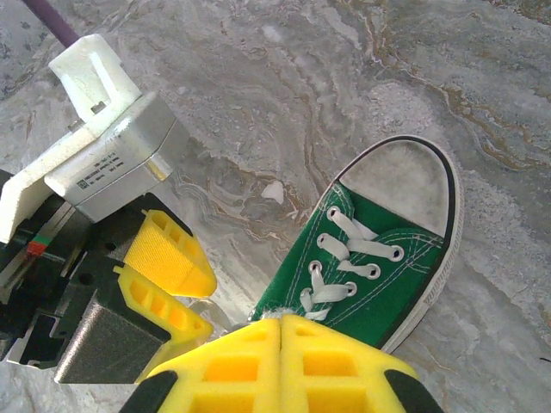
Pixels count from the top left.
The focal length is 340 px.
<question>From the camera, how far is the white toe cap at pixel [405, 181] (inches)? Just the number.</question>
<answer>7.8</answer>
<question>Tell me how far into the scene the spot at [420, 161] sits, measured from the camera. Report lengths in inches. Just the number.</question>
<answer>7.8</answer>
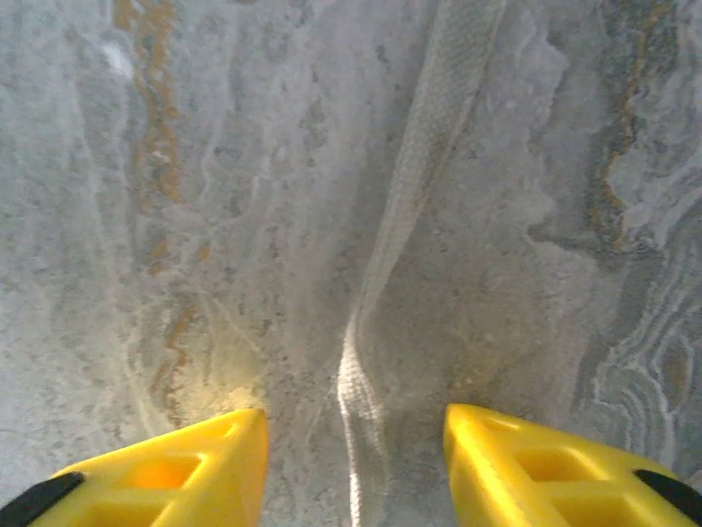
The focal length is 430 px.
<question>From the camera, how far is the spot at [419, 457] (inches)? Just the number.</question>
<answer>3.8</answer>
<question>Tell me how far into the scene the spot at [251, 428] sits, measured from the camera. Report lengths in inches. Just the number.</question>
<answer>3.2</answer>
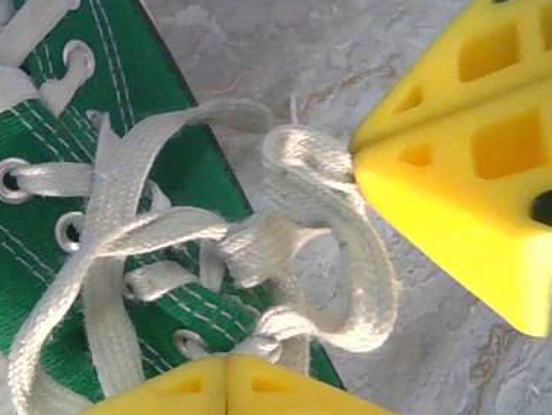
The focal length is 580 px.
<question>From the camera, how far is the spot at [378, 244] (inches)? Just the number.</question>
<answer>3.5</answer>
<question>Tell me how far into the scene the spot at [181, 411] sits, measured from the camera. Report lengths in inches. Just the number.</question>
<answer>2.9</answer>
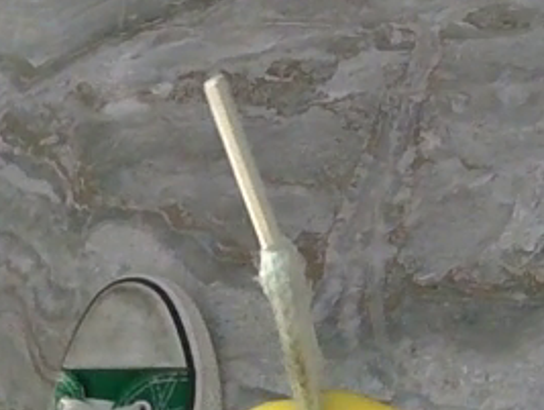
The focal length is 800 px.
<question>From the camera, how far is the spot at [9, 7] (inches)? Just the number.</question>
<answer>26.9</answer>
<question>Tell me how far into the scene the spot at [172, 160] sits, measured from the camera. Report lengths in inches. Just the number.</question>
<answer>20.2</answer>
